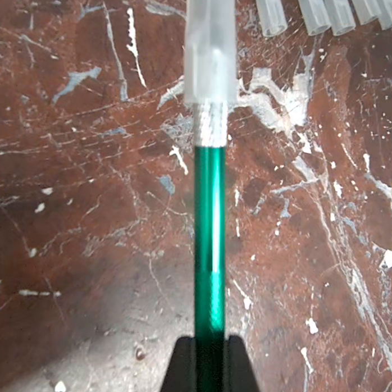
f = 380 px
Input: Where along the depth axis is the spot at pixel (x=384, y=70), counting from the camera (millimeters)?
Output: around 226mm
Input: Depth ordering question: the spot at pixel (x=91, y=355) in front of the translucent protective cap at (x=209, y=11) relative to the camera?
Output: no
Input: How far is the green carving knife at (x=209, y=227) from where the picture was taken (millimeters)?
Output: around 89mm
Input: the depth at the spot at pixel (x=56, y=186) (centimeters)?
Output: around 14.2cm
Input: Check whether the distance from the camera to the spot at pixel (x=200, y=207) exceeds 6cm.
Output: yes
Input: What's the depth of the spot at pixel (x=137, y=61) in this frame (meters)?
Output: around 0.155m
